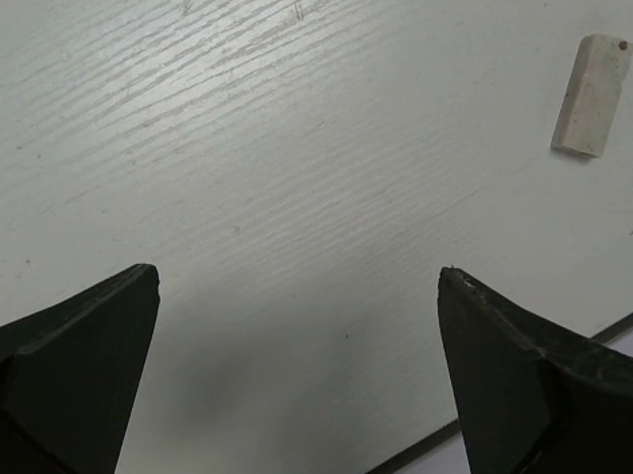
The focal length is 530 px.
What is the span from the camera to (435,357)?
254 mm

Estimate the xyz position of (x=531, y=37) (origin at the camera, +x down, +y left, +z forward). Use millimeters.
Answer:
(-93, -100, 241)

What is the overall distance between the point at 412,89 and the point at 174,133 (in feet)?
0.354

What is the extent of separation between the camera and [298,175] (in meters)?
0.236

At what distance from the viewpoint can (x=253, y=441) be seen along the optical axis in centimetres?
24.8

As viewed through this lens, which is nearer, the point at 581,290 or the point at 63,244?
the point at 63,244

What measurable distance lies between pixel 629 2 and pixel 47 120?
27.1 cm

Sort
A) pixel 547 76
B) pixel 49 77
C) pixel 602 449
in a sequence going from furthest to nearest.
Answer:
pixel 547 76
pixel 49 77
pixel 602 449

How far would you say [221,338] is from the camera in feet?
0.789

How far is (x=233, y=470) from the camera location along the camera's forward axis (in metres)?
0.249

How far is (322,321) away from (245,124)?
0.313ft

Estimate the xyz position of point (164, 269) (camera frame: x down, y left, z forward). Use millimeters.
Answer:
(14, 67, 234)

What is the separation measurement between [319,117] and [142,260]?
0.101 meters

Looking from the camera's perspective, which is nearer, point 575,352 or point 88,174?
point 575,352

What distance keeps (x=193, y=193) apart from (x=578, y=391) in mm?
188

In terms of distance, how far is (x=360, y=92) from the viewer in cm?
23.5

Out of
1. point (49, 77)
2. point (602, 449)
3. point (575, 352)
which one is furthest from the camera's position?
point (49, 77)

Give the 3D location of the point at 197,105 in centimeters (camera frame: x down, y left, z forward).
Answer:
(-5.7, 5.2, 22.7)

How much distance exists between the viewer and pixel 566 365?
0.079 metres

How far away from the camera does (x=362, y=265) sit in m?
0.244

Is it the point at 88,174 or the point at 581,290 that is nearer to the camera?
the point at 88,174

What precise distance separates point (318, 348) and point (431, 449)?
7.7 cm

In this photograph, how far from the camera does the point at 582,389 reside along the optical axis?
0.068 meters
